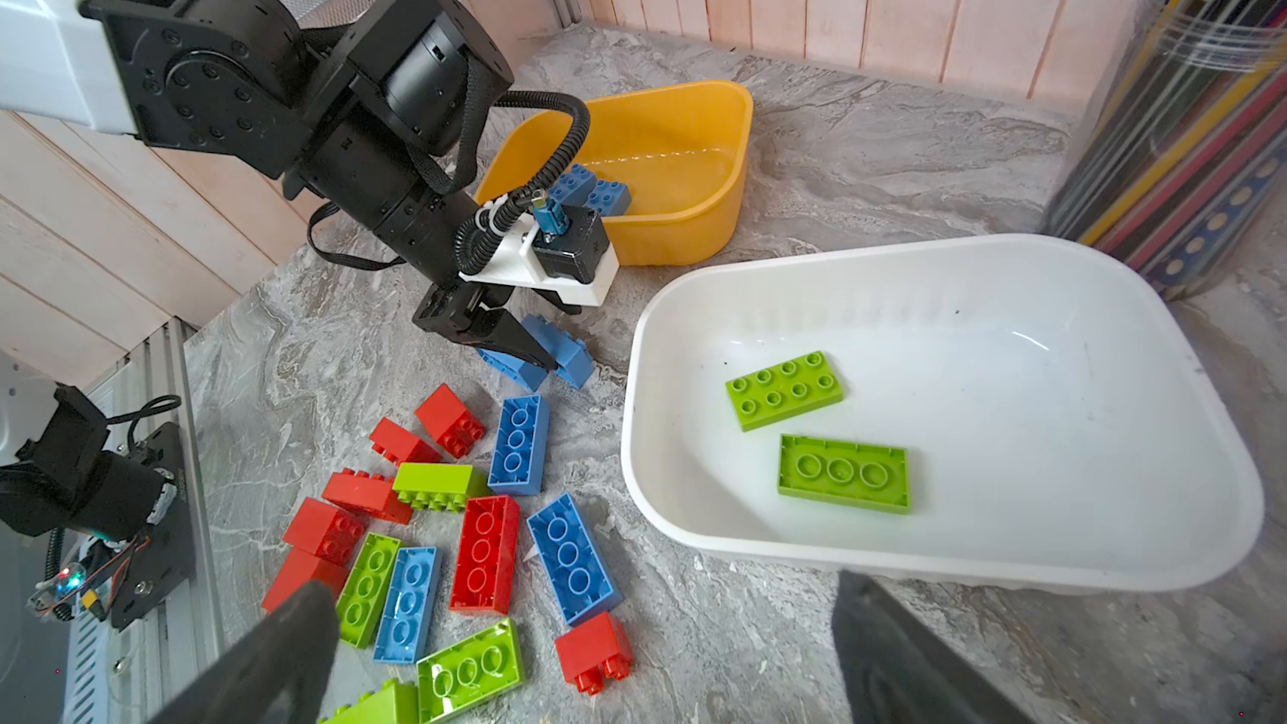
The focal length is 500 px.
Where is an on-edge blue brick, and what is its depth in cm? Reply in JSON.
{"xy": [568, 352], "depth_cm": 37.5}
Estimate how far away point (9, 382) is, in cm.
35.2
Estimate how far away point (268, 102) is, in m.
0.23
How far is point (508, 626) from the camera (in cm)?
29.6
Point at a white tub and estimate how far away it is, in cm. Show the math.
Location: (1062, 250)
Edges: (936, 580), (955, 238)
Size in the image = √((955 − 936)² + (580 − 238)²) = 343 px
True size ≈ 17.0 cm
Distance from the camera = focal length × true size / size in the image = 500 × 17.0 / 343 = 24.8 cm
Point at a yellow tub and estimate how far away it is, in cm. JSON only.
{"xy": [703, 228], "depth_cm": 37.9}
